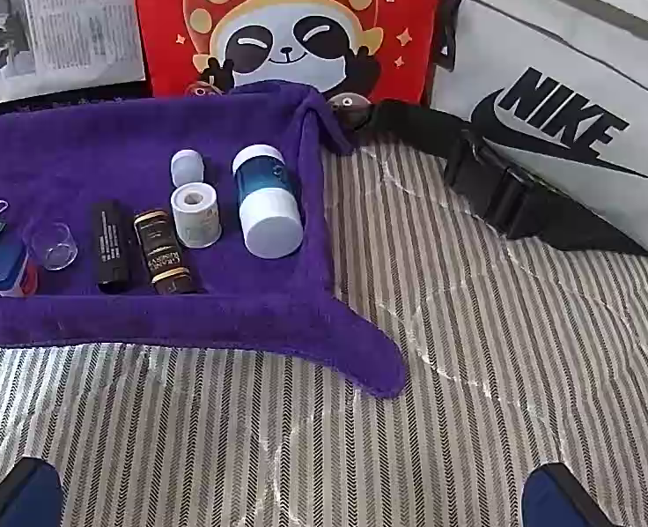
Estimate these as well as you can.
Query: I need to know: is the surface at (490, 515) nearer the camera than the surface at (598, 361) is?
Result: yes
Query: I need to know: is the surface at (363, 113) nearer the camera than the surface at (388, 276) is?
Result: no
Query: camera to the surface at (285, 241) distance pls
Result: It's roughly 0.323 metres from the lens.
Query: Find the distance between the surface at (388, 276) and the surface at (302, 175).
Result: 0.086 metres
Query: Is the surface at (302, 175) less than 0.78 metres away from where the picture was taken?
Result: yes
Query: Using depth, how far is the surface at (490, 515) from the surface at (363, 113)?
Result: That's roughly 0.303 metres.
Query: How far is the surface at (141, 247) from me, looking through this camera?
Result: Somewhere near 0.329 metres.
